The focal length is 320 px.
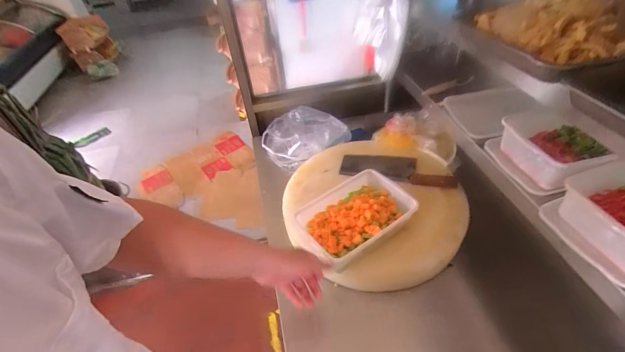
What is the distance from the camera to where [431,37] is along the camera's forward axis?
3.638 feet

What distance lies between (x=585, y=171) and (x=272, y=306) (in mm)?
1370

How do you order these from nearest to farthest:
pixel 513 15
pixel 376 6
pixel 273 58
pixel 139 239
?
pixel 139 239 < pixel 513 15 < pixel 376 6 < pixel 273 58

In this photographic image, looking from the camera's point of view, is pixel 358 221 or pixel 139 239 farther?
pixel 358 221

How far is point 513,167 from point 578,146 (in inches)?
4.85

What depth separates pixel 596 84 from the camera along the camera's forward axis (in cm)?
48.8

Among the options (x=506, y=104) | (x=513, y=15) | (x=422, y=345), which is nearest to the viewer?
(x=513, y=15)

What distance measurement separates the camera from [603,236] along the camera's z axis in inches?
19.14

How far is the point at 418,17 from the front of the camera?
1.060 metres

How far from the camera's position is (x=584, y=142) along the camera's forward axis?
65.8 cm

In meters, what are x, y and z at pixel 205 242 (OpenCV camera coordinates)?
(-0.165, 0.102, 0.502)

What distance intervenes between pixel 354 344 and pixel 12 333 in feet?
2.045

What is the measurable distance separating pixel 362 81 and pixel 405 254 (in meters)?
0.705

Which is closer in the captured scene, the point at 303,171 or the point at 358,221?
the point at 358,221

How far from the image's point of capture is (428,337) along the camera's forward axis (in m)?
0.678

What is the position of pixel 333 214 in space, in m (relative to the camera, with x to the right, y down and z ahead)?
(0.049, 0.089, 0.755)

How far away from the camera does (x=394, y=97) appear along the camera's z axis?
1230mm

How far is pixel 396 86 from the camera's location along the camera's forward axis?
1.186 m

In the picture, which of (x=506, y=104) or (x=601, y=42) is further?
(x=506, y=104)

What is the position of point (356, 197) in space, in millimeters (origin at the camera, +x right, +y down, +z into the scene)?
(108, 52, 802)

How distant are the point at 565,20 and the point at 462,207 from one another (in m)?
0.441

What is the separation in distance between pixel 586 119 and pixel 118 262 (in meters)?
0.974

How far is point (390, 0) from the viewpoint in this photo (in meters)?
0.887
